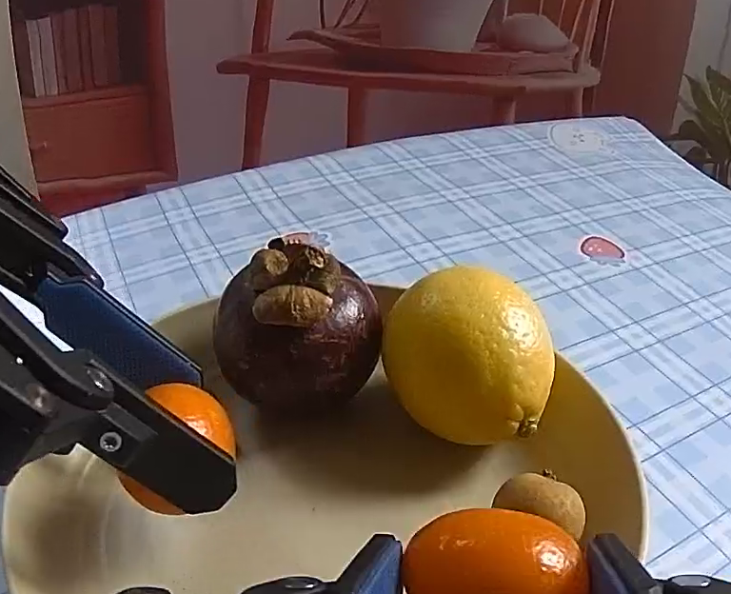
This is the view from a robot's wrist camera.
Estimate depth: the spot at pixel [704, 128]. 86.1 centimetres
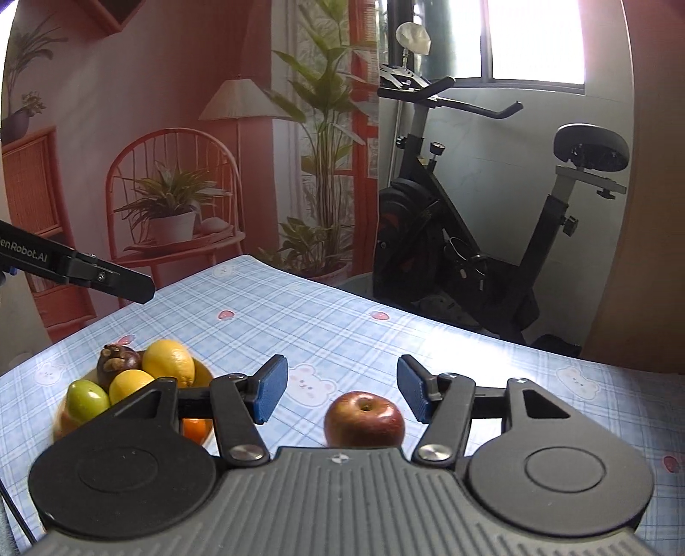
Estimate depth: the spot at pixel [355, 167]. 105.7 centimetres
